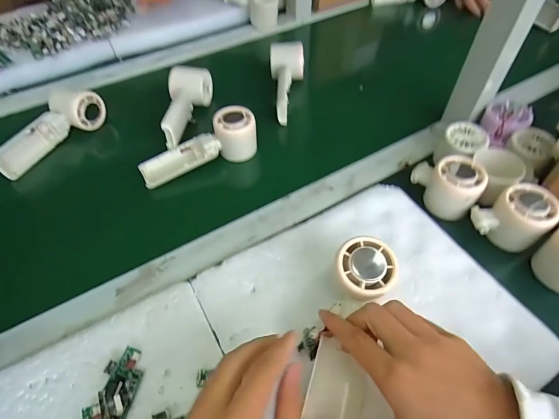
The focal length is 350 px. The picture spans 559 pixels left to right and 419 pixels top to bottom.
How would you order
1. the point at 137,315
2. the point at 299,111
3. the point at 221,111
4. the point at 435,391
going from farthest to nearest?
the point at 299,111, the point at 221,111, the point at 137,315, the point at 435,391

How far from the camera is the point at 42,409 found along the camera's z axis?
0.288 m

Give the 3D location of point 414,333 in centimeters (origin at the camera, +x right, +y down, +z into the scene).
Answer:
(9.8, 8.9, 25.1)

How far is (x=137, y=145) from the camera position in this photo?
0.878 m

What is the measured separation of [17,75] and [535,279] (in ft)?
2.678

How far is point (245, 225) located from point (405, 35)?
27.45 inches

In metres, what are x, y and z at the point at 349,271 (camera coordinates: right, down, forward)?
(0.061, 0.054, 0.307)

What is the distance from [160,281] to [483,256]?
37.1 cm

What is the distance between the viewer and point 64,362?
1.034 ft

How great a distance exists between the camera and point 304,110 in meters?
0.861

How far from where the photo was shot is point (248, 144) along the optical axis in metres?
0.485

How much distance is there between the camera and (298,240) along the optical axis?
0.392m

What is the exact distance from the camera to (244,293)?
355 millimetres

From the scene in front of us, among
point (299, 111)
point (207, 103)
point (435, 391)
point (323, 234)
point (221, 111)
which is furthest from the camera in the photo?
point (299, 111)

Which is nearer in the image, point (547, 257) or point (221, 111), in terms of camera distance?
point (547, 257)

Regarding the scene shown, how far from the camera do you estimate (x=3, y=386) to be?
300 mm

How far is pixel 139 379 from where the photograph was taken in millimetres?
301

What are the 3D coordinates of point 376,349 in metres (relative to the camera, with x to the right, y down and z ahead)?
(0.069, 0.101, 0.251)

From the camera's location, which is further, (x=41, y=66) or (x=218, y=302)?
(x=41, y=66)

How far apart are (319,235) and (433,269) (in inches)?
4.98

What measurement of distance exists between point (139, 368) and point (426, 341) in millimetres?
239

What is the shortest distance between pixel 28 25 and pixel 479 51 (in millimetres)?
729
